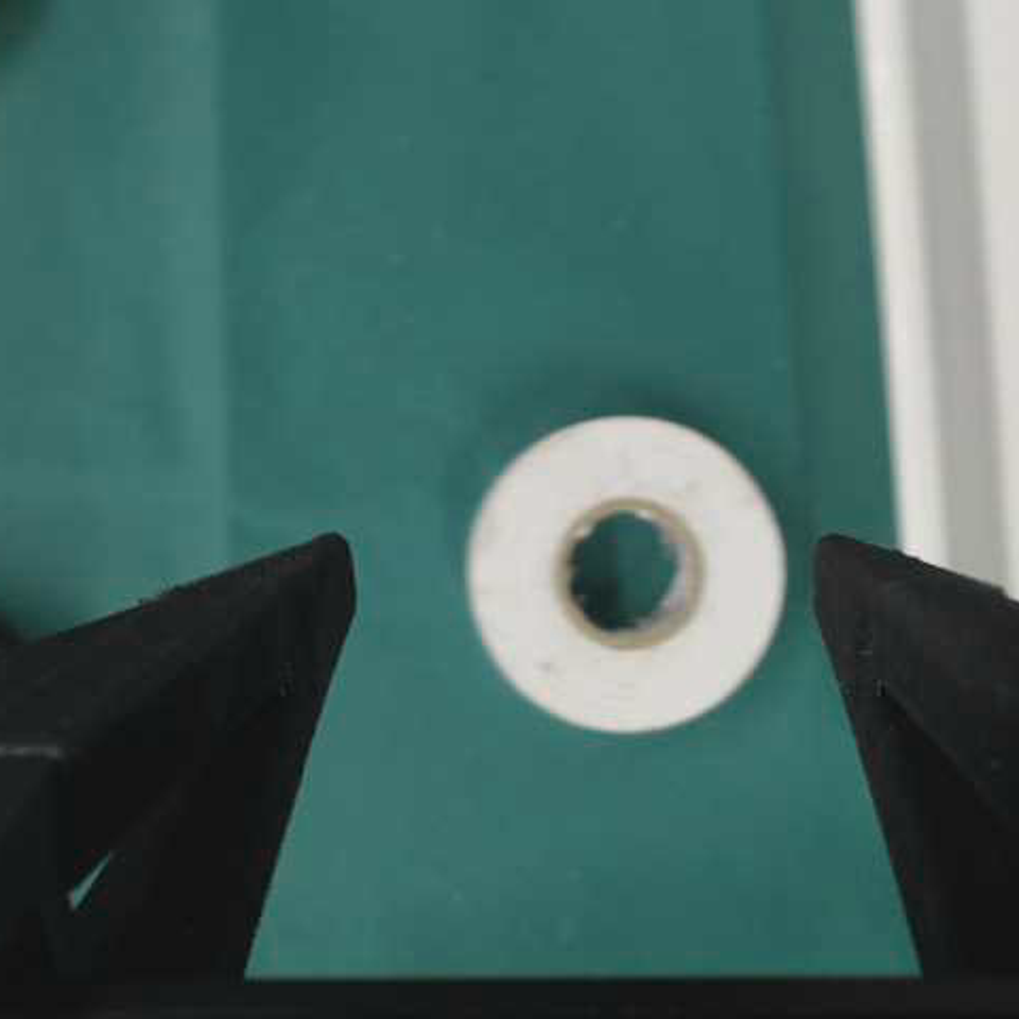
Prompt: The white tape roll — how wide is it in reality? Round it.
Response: Roughly 8 centimeters.

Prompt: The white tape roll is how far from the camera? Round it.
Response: Its depth is about 34 centimeters.

